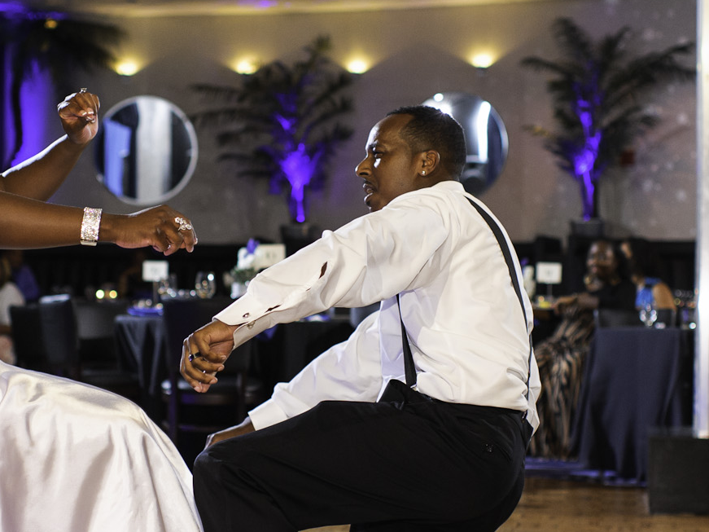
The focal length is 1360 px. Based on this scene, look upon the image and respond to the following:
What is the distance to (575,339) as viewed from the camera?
268 inches

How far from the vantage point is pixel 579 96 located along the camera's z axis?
12.5 metres

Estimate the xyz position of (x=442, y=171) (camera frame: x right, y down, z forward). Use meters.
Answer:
(0.16, -0.18, 2.59)

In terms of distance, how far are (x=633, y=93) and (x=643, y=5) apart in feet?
2.72

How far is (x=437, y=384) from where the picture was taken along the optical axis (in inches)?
95.1

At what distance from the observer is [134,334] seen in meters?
7.21

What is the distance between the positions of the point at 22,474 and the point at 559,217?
35.1ft

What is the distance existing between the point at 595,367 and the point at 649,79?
6422mm

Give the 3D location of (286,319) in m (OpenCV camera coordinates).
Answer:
(-0.11, 0.08, 2.08)

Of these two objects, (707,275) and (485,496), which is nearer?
(485,496)

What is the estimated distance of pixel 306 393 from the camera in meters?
2.60

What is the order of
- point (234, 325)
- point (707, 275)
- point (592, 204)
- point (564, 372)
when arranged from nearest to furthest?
point (234, 325)
point (707, 275)
point (564, 372)
point (592, 204)

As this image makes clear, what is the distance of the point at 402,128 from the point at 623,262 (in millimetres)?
4775

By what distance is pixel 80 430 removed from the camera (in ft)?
7.71

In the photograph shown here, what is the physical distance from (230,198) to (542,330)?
616cm

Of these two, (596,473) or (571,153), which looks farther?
(571,153)

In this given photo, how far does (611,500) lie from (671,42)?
7473 mm

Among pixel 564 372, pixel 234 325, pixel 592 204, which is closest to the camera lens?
pixel 234 325

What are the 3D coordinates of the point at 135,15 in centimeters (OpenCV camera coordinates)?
(-218, -249, 1341)

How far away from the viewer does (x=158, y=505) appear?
7.81ft

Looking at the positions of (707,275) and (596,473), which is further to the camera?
(596,473)

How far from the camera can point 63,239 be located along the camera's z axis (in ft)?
7.58

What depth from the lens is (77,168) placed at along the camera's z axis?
13.6 meters
